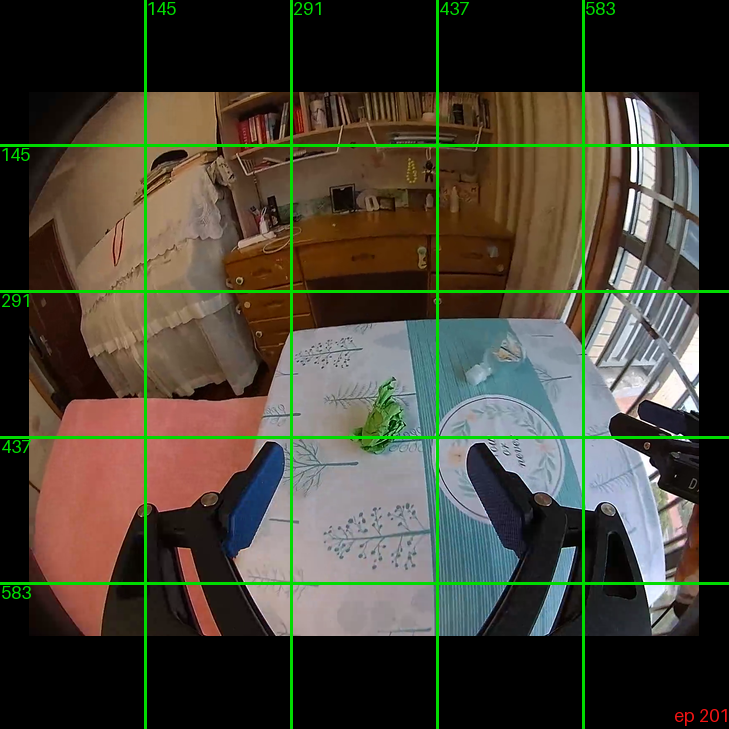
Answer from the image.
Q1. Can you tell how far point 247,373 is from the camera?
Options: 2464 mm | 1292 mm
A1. 1292 mm

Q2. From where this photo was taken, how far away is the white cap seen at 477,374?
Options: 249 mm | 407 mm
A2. 407 mm

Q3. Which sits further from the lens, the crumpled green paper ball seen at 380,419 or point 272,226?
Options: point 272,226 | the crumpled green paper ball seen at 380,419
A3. point 272,226

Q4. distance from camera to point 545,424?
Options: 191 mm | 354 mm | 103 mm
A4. 354 mm

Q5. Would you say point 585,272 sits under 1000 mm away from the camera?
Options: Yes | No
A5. Yes

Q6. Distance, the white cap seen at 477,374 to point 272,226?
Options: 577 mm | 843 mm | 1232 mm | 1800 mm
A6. 1232 mm

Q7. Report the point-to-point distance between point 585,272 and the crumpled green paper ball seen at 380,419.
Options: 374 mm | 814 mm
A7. 814 mm

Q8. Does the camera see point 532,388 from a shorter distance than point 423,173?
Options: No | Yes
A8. Yes

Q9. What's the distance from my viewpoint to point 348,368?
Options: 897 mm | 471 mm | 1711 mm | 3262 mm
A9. 471 mm

